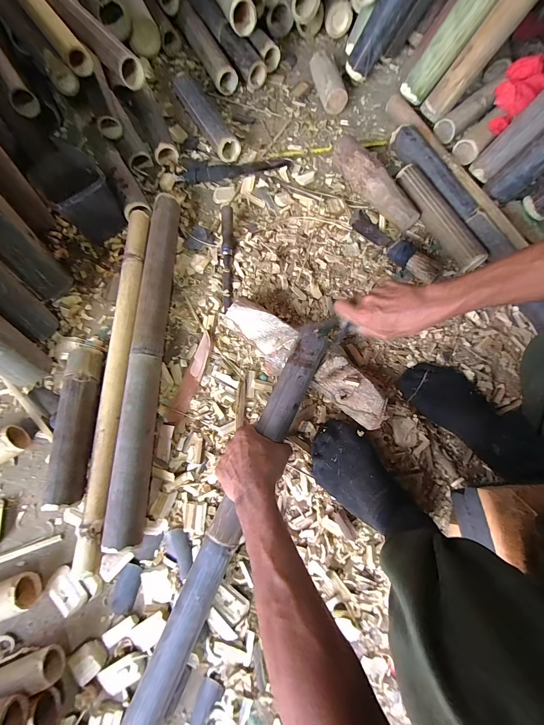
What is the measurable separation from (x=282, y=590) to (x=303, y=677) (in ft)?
0.201

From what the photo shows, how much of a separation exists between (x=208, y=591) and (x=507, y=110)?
1.099 m

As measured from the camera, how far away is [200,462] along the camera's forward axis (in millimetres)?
495

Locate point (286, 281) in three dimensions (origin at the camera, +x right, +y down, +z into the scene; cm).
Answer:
(3.1, -17.1, 60.8)

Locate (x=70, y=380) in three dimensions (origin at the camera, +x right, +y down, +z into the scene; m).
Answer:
(-0.342, 0.031, 0.490)

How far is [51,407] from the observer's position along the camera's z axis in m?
0.533

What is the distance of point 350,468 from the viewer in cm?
47.0

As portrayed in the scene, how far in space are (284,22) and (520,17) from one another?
0.575 meters

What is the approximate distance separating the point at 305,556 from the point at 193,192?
774mm

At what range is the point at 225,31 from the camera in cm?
72.0

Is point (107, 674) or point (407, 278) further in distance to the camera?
point (407, 278)

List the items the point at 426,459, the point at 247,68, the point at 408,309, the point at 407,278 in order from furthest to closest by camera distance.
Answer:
the point at 247,68
the point at 407,278
the point at 426,459
the point at 408,309

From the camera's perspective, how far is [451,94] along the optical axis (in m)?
0.663

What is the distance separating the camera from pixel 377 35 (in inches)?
26.69

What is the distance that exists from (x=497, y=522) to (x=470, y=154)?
2.501ft

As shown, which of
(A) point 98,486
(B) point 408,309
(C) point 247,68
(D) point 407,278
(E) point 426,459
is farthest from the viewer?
(C) point 247,68

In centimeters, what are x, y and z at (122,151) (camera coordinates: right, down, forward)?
(-33.7, -47.7, 65.3)

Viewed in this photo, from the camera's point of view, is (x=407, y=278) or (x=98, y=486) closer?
(x=98, y=486)

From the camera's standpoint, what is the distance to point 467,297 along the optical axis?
14.77 inches

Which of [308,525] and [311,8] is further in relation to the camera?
[311,8]

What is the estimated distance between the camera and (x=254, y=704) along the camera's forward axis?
1.356ft

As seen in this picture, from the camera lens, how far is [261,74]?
737 millimetres

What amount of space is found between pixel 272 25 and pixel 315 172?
49.5 centimetres
